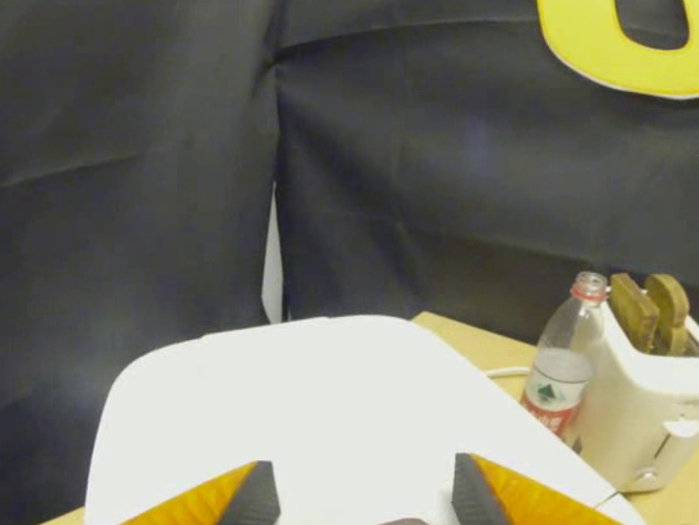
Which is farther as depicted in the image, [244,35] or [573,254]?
[244,35]

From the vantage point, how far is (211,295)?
706 mm

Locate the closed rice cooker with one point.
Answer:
(312, 426)

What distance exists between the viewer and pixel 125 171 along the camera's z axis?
0.564 m

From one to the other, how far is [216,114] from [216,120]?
1.3 cm

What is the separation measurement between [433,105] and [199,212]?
1.380 ft

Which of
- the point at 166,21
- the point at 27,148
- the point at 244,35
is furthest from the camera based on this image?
the point at 244,35

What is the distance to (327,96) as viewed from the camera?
0.661 meters

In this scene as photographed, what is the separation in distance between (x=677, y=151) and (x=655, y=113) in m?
0.056

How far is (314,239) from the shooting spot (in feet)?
2.580

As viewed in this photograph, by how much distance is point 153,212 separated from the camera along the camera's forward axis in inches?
23.99

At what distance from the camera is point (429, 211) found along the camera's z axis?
0.604 meters

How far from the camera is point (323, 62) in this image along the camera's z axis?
25.19 inches

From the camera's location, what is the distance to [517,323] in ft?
1.827

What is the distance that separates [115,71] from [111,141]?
133 millimetres

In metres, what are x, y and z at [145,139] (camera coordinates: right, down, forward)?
(-0.324, -0.227, 0.572)

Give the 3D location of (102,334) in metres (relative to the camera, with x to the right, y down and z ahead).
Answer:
(-0.408, 0.125, 0.581)

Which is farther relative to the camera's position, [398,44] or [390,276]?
[390,276]
